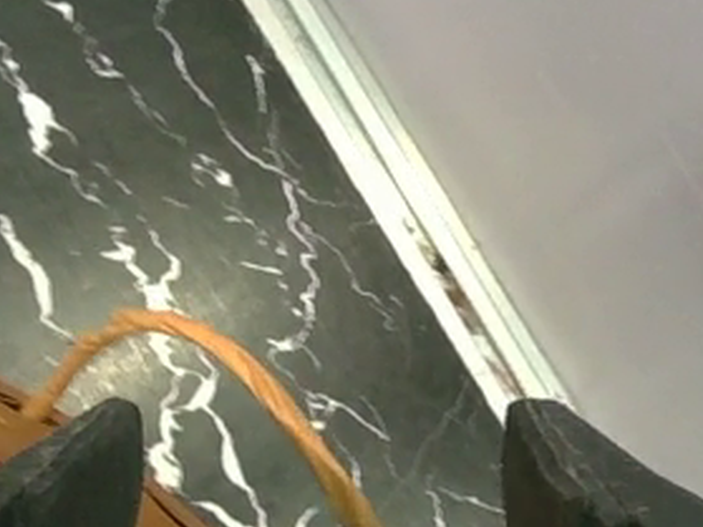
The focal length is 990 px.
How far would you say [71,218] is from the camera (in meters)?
0.433

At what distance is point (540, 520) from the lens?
107 millimetres

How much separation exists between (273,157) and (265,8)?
2.85 inches

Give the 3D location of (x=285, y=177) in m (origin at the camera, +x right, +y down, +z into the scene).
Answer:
(-0.030, -0.039, 0.457)

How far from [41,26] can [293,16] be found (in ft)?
0.374

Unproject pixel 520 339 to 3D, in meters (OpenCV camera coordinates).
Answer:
(0.080, 0.036, 0.464)

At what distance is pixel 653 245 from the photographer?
0.356 meters

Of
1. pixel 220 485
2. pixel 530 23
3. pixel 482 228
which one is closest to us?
pixel 530 23

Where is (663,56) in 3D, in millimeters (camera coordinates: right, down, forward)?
(96, -63, 305)

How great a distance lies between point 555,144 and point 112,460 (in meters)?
0.284

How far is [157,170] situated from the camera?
445 mm

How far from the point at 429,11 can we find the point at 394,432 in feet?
0.601

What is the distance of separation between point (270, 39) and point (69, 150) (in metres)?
0.106

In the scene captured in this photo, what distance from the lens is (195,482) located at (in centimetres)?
42.2

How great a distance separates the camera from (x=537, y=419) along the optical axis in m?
0.132

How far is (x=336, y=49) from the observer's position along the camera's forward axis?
0.474 m

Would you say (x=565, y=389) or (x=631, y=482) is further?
(x=565, y=389)

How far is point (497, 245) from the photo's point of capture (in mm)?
453

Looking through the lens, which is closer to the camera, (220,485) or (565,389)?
(220,485)

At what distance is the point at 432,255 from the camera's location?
18.24 inches

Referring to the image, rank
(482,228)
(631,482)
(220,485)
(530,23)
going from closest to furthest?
(631,482)
(530,23)
(220,485)
(482,228)

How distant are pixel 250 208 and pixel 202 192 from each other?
2.2 centimetres

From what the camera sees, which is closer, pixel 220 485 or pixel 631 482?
pixel 631 482
